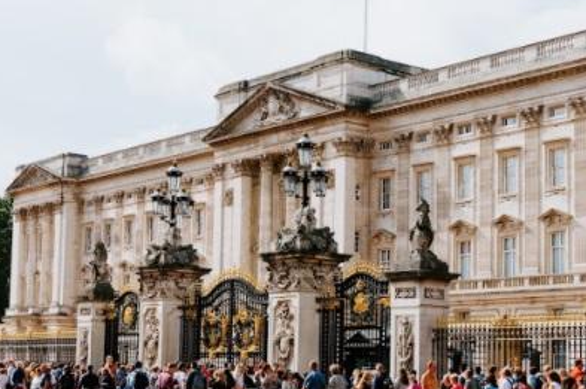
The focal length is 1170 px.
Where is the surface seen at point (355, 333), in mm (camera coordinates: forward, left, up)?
(27923, -1497, -3314)

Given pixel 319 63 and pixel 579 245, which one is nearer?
pixel 579 245

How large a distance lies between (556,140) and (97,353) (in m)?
29.3

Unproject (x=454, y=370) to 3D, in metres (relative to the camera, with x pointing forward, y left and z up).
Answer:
(26.36, -3.65, -3.98)

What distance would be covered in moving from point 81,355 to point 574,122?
95.5ft

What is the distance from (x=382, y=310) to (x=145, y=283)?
778cm

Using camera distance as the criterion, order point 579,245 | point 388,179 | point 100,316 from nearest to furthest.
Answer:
point 100,316 → point 579,245 → point 388,179

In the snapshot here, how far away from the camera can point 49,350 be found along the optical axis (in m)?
41.3

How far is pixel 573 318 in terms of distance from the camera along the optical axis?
2708 centimetres

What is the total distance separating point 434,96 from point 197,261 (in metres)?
31.7

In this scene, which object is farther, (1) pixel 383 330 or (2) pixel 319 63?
(2) pixel 319 63

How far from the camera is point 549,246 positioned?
56.3 m

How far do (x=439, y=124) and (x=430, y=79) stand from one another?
8.72 feet

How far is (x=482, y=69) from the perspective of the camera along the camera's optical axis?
5979 cm

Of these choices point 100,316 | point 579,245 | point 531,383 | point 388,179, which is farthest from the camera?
point 388,179

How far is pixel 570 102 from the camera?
182ft

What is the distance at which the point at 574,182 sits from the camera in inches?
2183

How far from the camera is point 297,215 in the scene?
2841 centimetres

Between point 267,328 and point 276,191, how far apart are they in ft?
133

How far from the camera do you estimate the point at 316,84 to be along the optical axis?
6700cm

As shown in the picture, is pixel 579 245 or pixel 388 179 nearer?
pixel 579 245

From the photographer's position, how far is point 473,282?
58323mm

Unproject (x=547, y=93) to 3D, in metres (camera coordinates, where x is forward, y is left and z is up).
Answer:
(56.35, -12.22, 4.86)
